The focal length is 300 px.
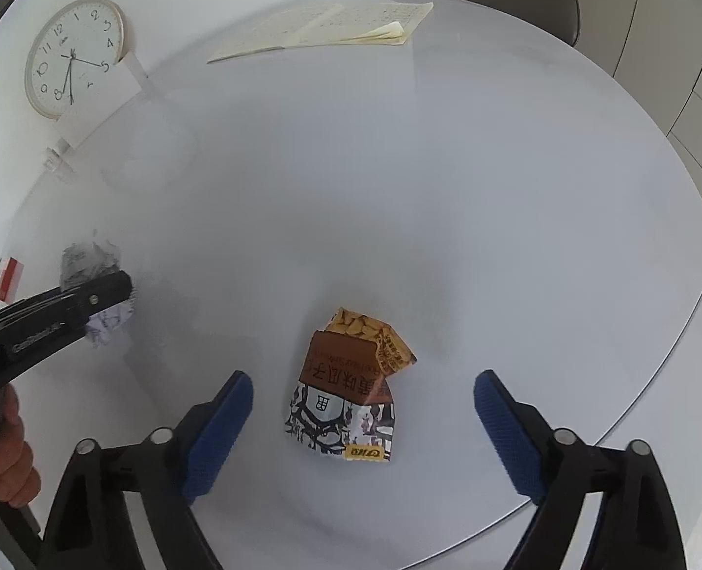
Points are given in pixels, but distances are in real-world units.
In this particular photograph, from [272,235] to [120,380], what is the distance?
0.150 m

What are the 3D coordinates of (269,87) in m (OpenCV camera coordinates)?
(-0.085, -0.202, 0.253)

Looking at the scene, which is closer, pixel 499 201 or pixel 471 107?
pixel 499 201

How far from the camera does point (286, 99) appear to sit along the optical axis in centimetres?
23.5

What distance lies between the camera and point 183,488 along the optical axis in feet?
0.174

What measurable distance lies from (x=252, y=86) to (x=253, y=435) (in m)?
0.322

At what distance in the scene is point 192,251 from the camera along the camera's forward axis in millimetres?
184

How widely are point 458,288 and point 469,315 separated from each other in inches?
0.58

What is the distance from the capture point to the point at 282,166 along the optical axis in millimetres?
198

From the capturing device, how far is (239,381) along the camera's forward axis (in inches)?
3.88

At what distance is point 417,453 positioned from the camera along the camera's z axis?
0.118 metres

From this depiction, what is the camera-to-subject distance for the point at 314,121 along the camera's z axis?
0.213 metres

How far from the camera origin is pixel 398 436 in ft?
0.402

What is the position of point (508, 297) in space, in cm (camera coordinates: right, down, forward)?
(7.9, 0.6, 13.8)

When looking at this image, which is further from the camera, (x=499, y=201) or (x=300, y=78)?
(x=300, y=78)

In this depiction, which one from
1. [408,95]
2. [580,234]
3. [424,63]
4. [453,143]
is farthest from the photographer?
[424,63]

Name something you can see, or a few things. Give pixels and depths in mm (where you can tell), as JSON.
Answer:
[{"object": "round white wall clock", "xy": [70, 56]}, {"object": "flattened brown-and-white snack packet", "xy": [349, 392], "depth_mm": 117}]

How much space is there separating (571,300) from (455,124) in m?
0.145
